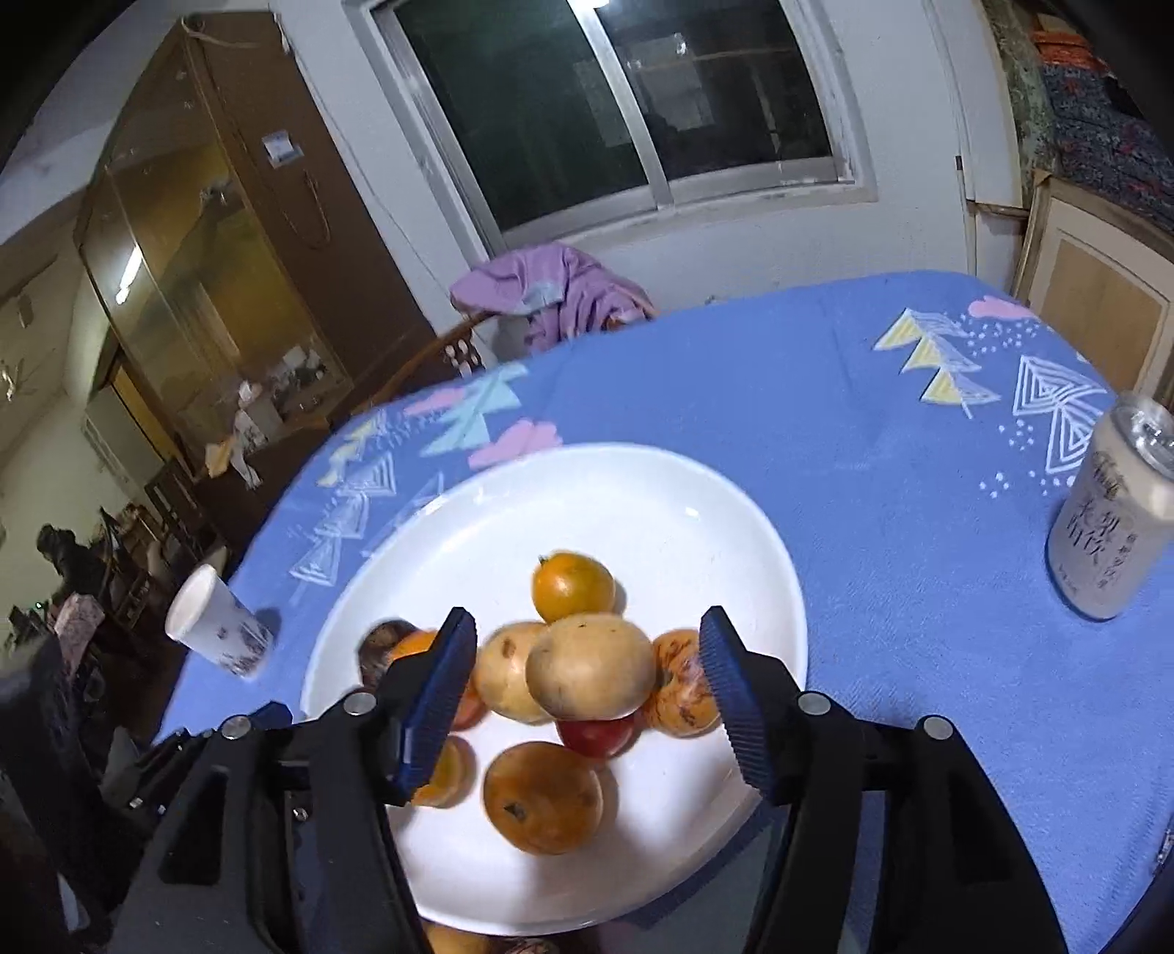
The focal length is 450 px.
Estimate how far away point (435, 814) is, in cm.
16.1
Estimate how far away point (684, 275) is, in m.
1.096
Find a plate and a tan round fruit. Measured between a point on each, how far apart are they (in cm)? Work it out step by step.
Plate: pixel (661, 470), depth ≈ 23.7 cm
Tan round fruit: pixel (591, 668), depth ≈ 12.9 cm
Gap in the image plane ≈ 7.6 cm
Depth gap = 23.7 − 12.9 = 10.8 cm
Distance = √(gap in the image plane² + depth gap²) = √(7.6² + 10.8²) = 13.2 cm
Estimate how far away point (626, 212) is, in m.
1.104
